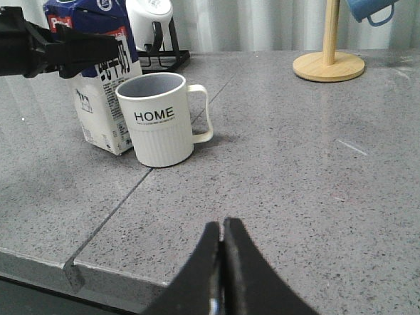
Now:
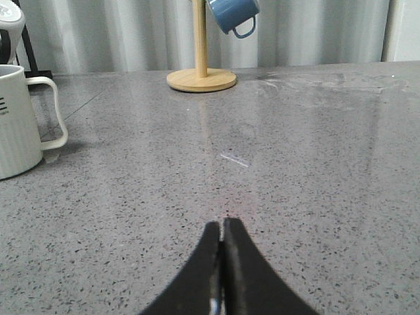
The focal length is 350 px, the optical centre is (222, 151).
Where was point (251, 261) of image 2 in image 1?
on the gripper
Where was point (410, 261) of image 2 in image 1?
out of view
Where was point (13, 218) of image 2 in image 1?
[180, 204]
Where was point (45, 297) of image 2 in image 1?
hidden
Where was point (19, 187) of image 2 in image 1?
[179, 176]
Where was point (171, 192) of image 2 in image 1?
[300, 199]
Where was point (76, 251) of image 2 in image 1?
hidden
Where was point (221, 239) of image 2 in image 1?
on the gripper
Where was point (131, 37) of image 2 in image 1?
[260, 17]
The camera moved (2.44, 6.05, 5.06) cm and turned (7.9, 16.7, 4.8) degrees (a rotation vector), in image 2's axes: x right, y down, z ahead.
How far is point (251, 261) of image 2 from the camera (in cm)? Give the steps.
In image 1: it moves with the camera, so can't triangulate
Depth ≈ 8.6 cm
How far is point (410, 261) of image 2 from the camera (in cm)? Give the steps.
In image 1: out of view, so can't triangulate
Depth ≈ 22.2 cm
